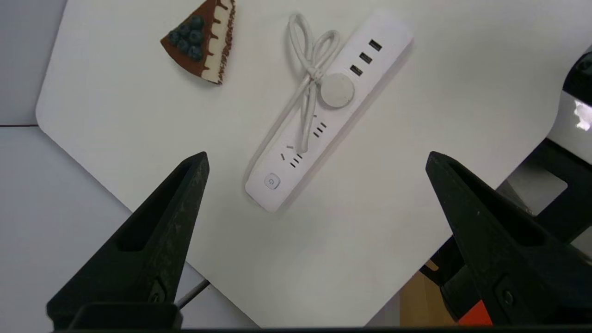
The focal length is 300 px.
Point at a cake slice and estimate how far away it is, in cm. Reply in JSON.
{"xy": [198, 43], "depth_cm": 31.9}
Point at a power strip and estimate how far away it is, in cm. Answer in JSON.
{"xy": [375, 46], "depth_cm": 27.7}
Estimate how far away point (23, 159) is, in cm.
44.0
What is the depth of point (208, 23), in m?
0.315
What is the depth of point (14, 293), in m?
0.297
